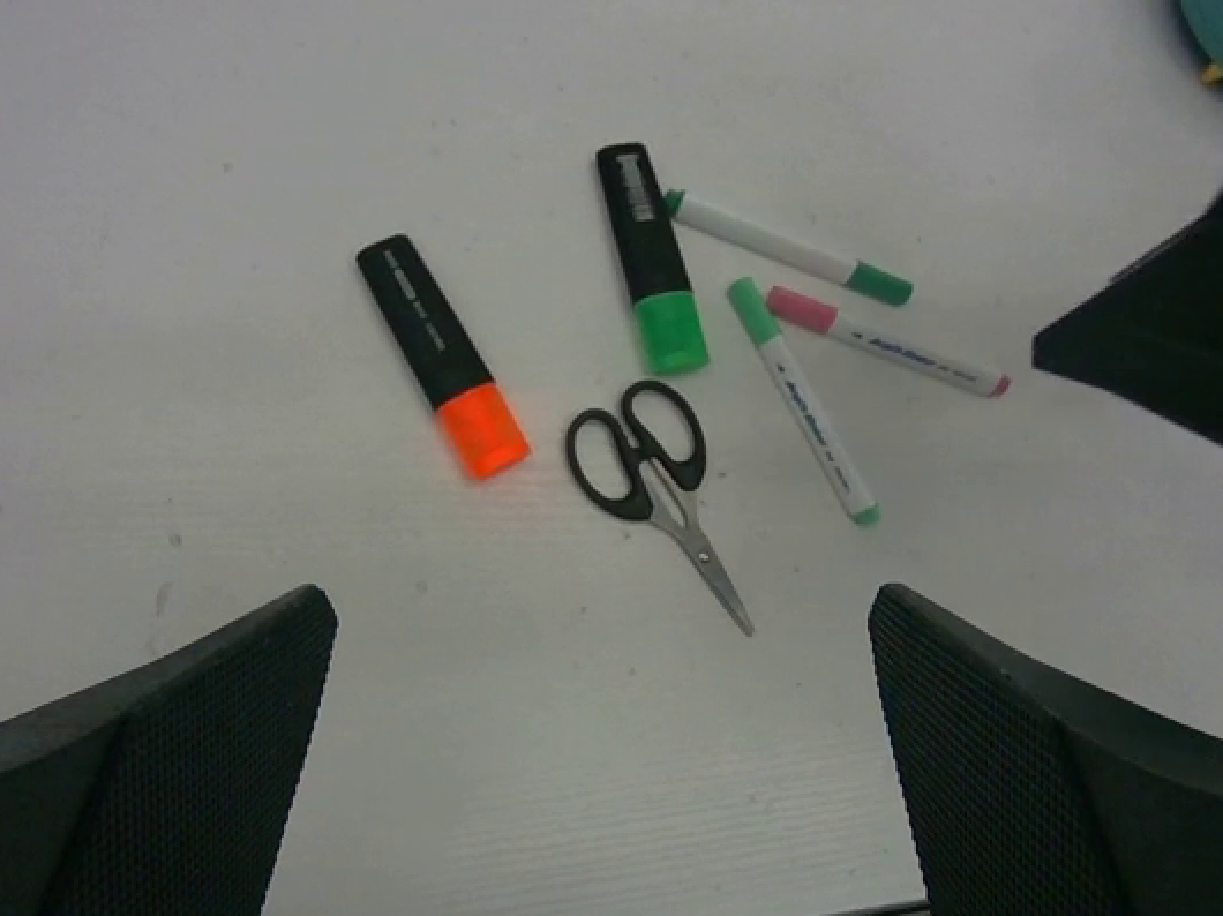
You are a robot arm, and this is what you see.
Query: Is the green highlighter seen at column 654, row 268 less wide than 1.1 cm? Yes or no?
Result: no
Query: Going by the photo, to move the black-handled scissors to where the orange highlighter seen at column 453, row 377 is, would you go right or left?
Result: left
Query: Which is it in the photo: is the orange highlighter seen at column 453, row 377 to the left or to the right of the green highlighter seen at column 654, row 268?
Result: left
Query: Is a gripper opening of 4 cm wide enough to fit around the orange highlighter seen at column 453, row 377? Yes or no?
Result: yes
